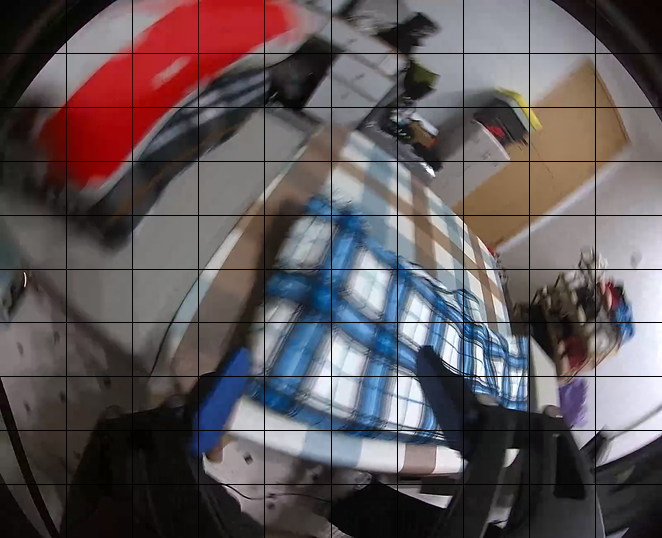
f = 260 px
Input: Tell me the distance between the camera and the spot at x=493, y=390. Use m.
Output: 0.380
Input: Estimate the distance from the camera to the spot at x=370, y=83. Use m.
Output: 1.011
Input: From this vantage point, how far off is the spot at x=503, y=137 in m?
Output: 1.083
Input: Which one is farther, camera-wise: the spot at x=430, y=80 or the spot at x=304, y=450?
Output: spot at x=430, y=80
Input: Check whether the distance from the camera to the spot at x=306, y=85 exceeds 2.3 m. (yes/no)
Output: No.
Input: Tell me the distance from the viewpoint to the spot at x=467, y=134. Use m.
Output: 1.160
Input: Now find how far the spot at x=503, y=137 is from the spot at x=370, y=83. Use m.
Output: 0.863
